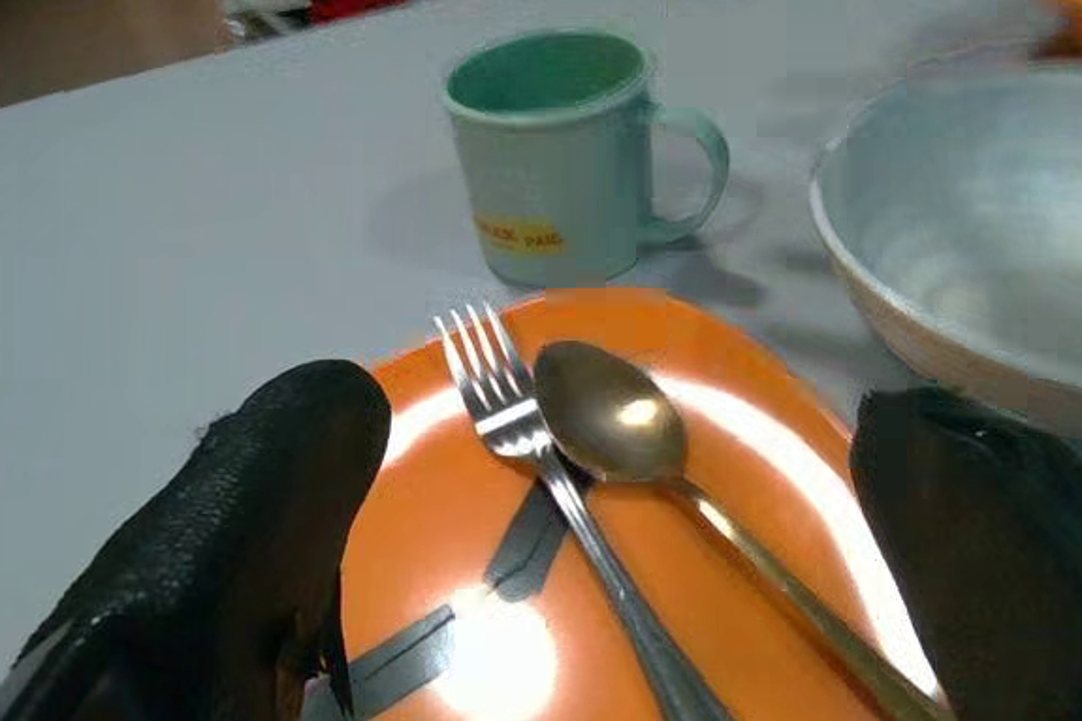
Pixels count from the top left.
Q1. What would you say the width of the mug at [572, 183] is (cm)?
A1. 9.2

